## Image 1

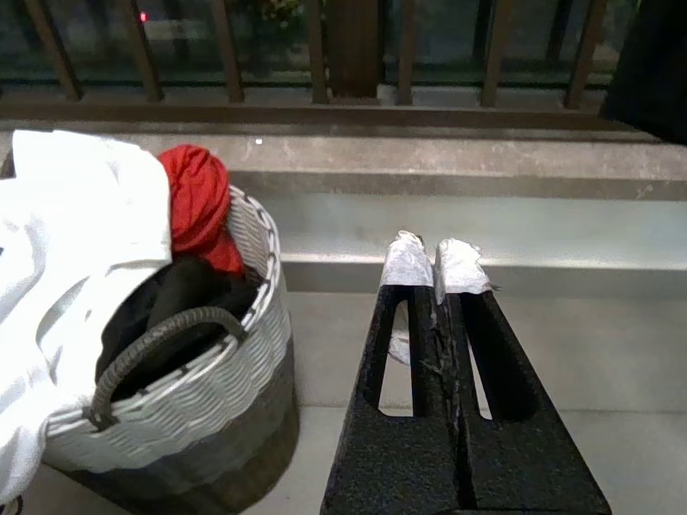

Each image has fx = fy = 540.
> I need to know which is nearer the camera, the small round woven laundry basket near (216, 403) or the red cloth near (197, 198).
the small round woven laundry basket
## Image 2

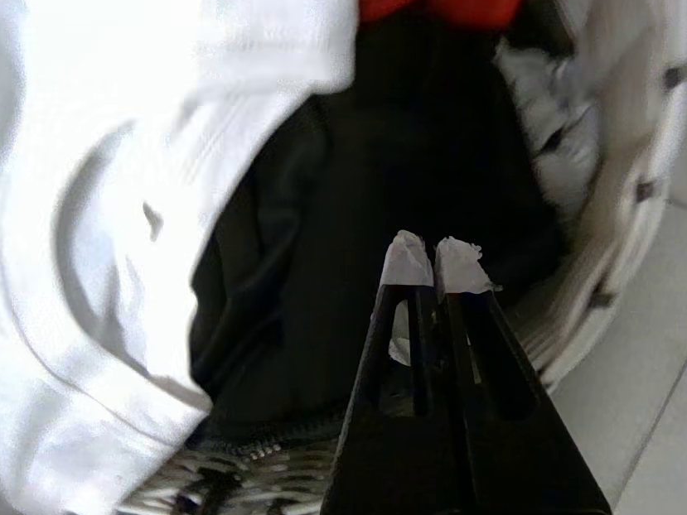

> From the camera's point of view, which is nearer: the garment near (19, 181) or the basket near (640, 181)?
the basket
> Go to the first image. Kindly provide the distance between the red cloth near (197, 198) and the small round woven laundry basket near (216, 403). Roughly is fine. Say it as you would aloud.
two hundred thirty-eight millimetres
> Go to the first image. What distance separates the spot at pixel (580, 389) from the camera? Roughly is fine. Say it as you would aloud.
eight hundred seventeen millimetres
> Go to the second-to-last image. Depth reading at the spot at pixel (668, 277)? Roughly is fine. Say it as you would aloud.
eight hundred ninety-nine millimetres
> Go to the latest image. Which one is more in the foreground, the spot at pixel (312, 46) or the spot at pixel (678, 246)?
the spot at pixel (312, 46)
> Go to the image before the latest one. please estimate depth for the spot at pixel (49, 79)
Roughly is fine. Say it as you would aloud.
eight hundred eighty-nine millimetres
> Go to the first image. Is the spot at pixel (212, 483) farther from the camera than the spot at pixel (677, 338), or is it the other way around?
the spot at pixel (677, 338)
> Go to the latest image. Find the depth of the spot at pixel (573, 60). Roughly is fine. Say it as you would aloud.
two hundred twenty-nine millimetres
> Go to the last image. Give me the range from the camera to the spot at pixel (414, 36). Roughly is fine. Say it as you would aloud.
two hundred thirteen millimetres
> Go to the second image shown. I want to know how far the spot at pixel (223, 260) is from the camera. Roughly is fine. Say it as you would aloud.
two hundred twenty-two millimetres
